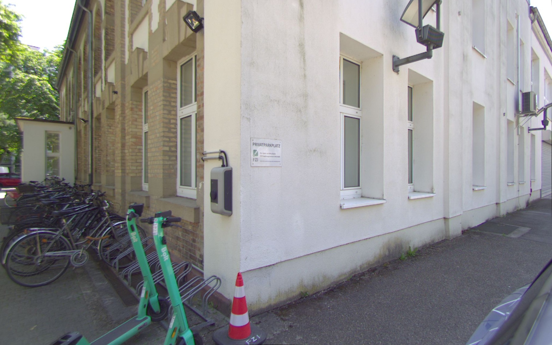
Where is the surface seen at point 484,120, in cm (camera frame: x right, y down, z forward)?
(620, -137, 832)

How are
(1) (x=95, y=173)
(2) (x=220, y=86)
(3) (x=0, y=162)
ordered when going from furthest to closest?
(3) (x=0, y=162)
(1) (x=95, y=173)
(2) (x=220, y=86)

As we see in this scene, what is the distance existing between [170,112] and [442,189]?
565cm

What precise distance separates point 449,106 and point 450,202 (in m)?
2.02

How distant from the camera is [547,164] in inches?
659

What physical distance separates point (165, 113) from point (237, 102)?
97.0 inches

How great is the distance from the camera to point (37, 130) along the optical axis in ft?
44.3

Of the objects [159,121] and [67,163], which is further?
[67,163]

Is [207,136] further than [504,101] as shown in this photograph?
No

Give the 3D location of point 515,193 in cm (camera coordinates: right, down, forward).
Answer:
(910, 88, 1067)

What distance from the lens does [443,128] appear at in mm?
6153

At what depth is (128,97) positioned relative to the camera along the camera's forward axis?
21.4 ft

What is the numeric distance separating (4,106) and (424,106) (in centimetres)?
3752

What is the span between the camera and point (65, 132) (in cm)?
1418

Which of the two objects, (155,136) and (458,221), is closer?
(155,136)

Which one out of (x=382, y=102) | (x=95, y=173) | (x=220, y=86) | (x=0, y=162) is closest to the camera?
(x=220, y=86)

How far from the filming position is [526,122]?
12026mm

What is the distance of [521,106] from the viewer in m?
11.3

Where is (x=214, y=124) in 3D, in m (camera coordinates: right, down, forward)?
(-0.65, -0.49, 3.23)

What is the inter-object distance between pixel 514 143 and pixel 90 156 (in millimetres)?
15842

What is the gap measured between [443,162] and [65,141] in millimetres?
16153

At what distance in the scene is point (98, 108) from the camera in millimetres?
9484

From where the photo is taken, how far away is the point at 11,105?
27.1 m
